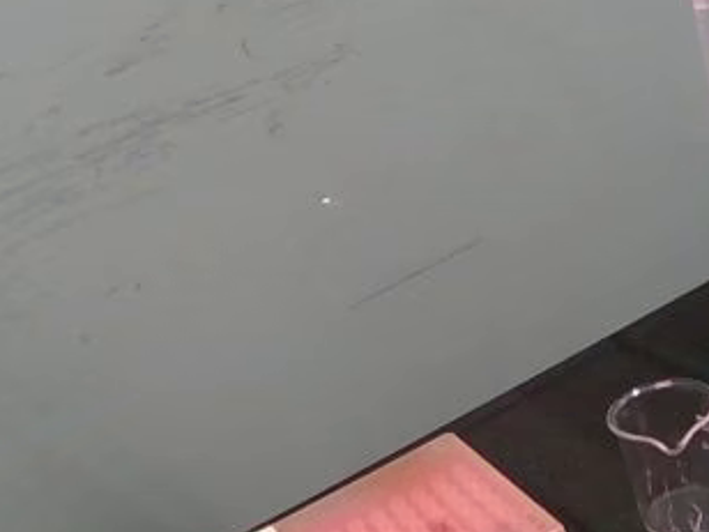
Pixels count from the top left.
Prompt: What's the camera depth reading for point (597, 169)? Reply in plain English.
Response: I'd estimate 76.1 cm.

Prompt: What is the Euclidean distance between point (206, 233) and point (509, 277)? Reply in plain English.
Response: The distance is about 25.4 cm.

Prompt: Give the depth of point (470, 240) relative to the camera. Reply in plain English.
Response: It's roughly 73.2 cm from the lens.

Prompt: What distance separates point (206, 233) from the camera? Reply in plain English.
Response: Close to 65.2 cm.

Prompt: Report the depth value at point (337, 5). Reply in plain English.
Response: It's roughly 65.1 cm from the lens.

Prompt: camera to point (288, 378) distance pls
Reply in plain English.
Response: I'd say 70.3 cm.

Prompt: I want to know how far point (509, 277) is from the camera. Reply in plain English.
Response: It's roughly 75.2 cm from the lens.

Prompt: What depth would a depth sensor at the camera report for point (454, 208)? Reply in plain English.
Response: Roughly 72.1 cm.

